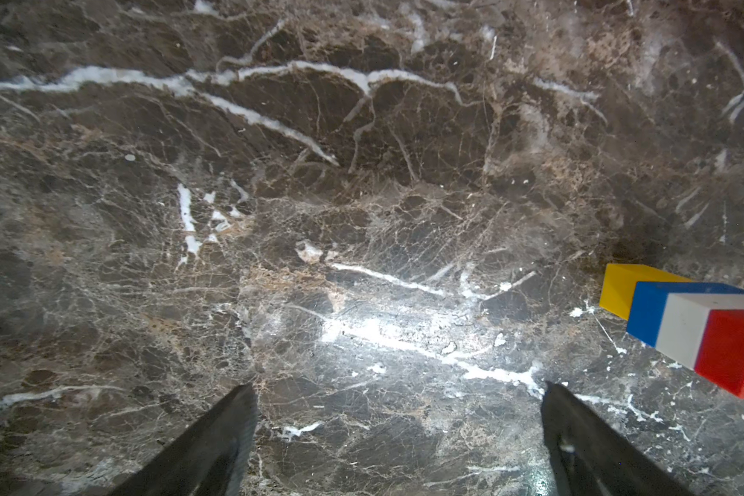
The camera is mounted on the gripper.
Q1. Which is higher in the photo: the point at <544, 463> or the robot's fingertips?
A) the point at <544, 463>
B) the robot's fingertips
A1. B

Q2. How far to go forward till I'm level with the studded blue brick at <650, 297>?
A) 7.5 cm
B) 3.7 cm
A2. A

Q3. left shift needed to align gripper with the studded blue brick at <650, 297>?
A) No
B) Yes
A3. A

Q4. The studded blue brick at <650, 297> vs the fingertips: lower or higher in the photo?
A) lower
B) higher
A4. B

